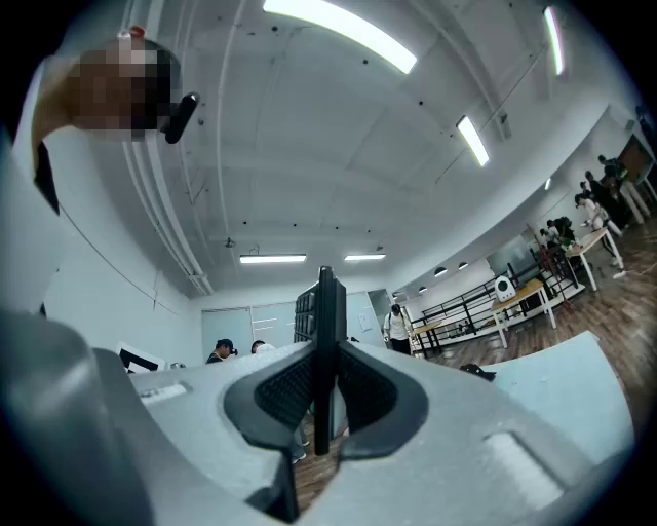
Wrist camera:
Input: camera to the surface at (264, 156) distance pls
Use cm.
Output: 192.0
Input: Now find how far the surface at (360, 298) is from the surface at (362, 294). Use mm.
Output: 165
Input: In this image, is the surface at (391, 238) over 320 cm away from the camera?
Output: Yes.
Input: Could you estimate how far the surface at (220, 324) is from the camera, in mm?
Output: 2717
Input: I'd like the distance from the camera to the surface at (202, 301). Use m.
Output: 2.742
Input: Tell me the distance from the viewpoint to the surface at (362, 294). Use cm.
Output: 465.3
